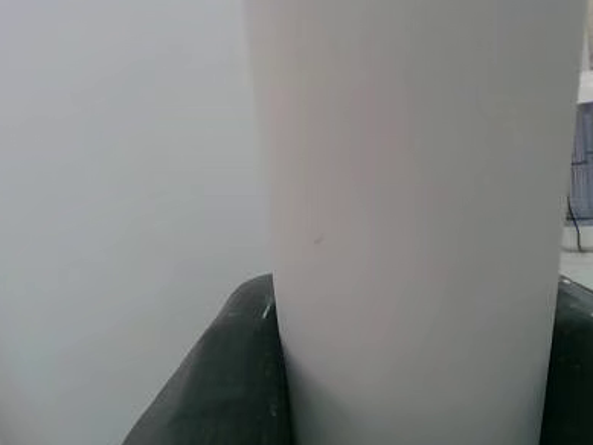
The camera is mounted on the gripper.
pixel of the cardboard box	Cardboard box not found.
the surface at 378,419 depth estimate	6.6 cm.
